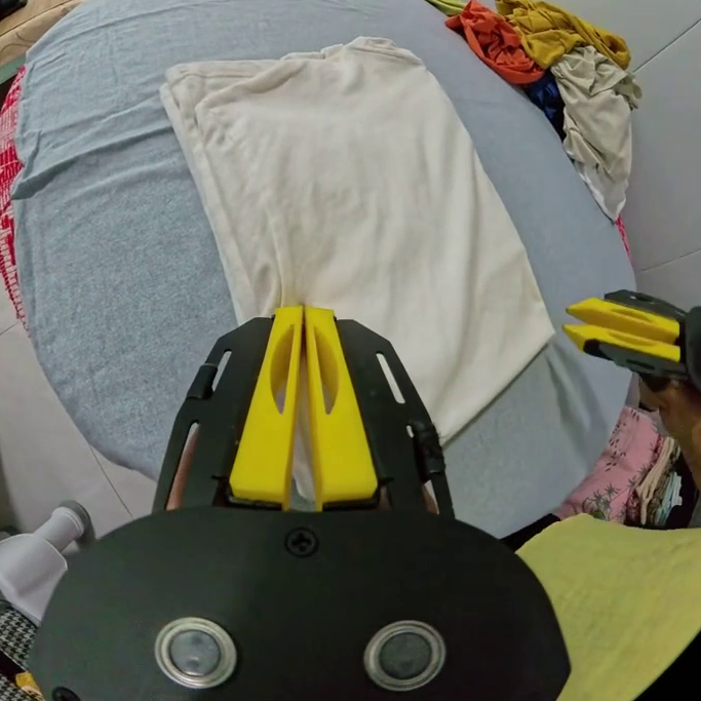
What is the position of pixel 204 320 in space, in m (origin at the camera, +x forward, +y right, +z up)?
(0.205, -0.113, 0.022)

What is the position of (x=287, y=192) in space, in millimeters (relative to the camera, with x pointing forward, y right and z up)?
(223, -51, 137)

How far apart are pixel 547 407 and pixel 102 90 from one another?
2.350 feet

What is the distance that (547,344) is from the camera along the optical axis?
38.0cm

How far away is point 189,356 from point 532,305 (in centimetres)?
40.4

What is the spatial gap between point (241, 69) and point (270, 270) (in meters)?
0.25

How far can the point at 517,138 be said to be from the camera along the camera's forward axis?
1.425 feet

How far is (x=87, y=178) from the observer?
0.532 ft

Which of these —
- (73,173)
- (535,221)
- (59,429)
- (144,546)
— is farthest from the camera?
(59,429)

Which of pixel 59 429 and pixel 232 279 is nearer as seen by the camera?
pixel 232 279

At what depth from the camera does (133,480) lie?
36.49 inches

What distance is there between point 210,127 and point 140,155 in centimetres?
7.7

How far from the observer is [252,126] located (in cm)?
21.0

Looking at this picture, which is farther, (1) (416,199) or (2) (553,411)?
(2) (553,411)

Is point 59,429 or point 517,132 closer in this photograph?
point 517,132

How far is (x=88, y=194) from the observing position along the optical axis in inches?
6.44

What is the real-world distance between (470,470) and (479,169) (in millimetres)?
370

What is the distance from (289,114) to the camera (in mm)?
229

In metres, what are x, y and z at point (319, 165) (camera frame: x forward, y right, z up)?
(0.238, -0.024, 0.174)

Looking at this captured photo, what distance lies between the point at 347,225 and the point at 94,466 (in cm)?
137.3

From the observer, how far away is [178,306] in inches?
7.76

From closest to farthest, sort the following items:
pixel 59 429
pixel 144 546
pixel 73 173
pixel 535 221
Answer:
pixel 144 546 → pixel 73 173 → pixel 535 221 → pixel 59 429

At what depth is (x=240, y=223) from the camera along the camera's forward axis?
203 mm
